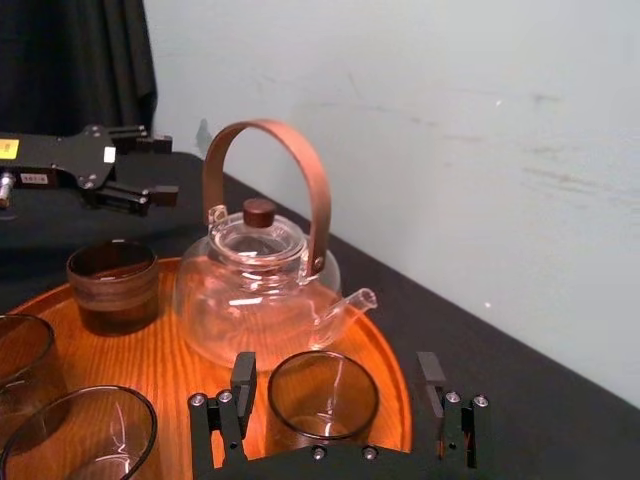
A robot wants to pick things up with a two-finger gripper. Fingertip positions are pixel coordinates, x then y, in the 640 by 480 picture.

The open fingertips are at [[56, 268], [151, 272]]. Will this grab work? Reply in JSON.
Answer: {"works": false, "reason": "finger_hits_object"}

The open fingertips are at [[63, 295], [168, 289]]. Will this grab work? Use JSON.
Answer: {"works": true}

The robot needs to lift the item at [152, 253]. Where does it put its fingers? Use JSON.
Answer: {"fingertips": [[57, 298], [170, 280]]}

